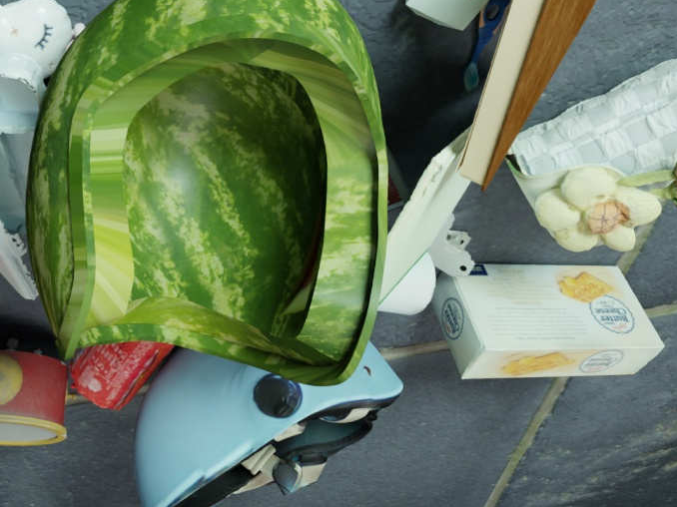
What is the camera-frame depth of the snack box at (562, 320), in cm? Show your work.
Edge pixels: (440, 325), (650, 319)
True span across the line of sight ≈ 21.2 cm
Apparent span = sqrt((650 - 440)^2 + (325 - 319)^2) = 210 px
Focal length ≈ 920 px
Distance from the camera = focal length * true span / apparent span = 920 * 21.2 / 210 = 92.9 cm
